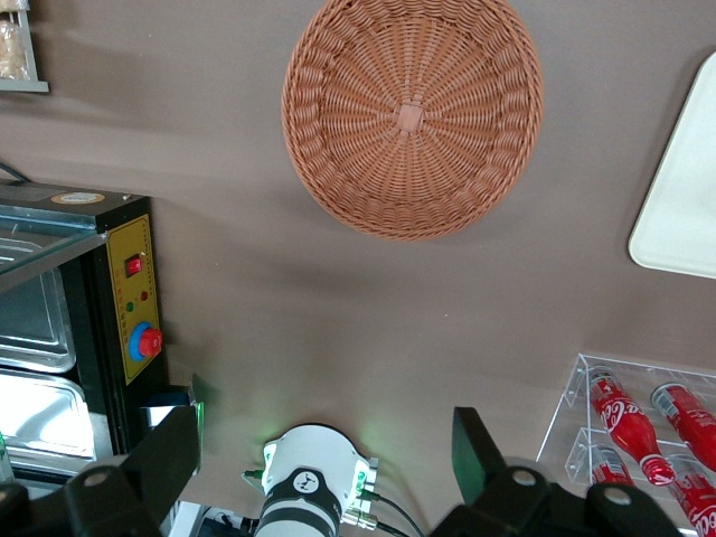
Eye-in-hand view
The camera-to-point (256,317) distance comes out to 67.4 cm.
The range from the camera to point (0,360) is 62.7 cm.
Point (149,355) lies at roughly 63.5 cm from the camera.
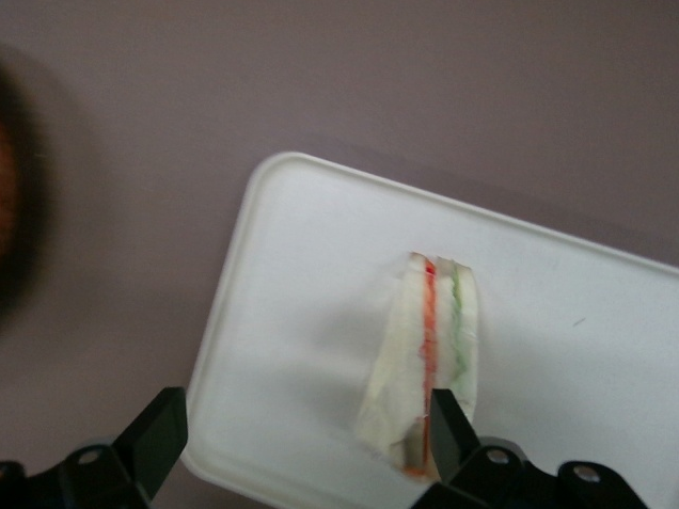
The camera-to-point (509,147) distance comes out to 30.6 cm.
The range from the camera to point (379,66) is 31.6 cm.
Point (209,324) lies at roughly 33.5 cm from the camera.
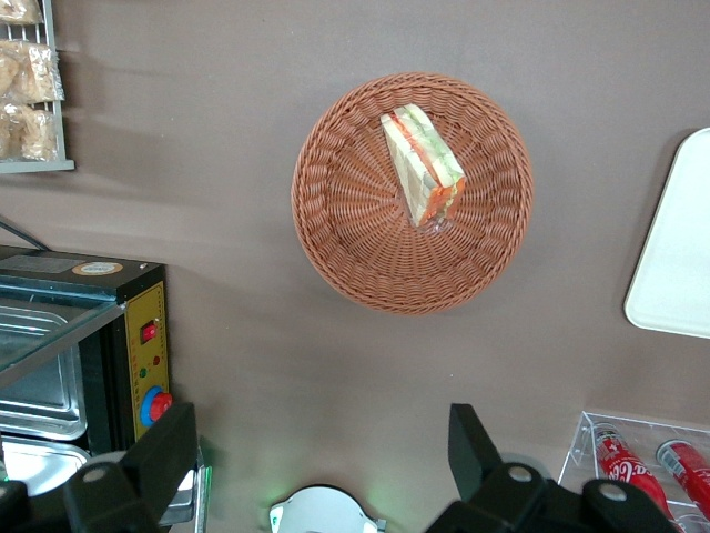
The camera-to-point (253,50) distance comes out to 54.6 cm.
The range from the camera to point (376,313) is 63.1 cm.
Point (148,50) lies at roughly 55.8 cm from the camera.
